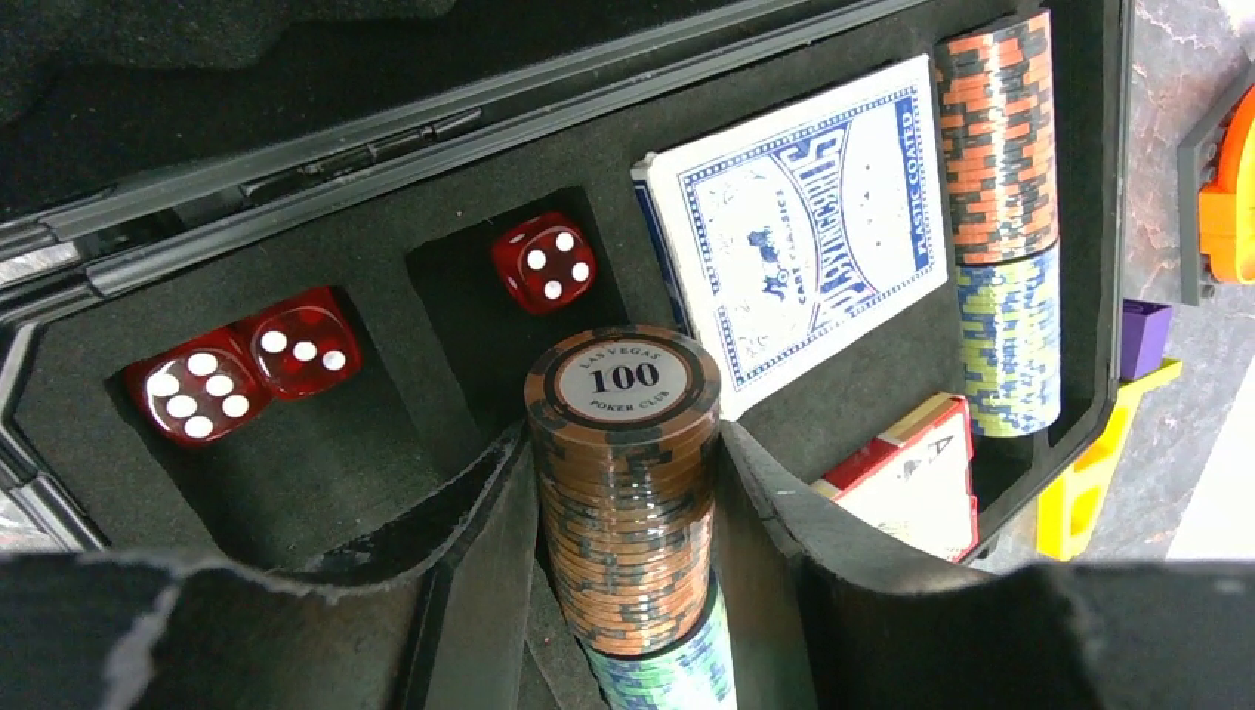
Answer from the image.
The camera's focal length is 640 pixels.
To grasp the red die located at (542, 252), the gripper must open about two centimetres.
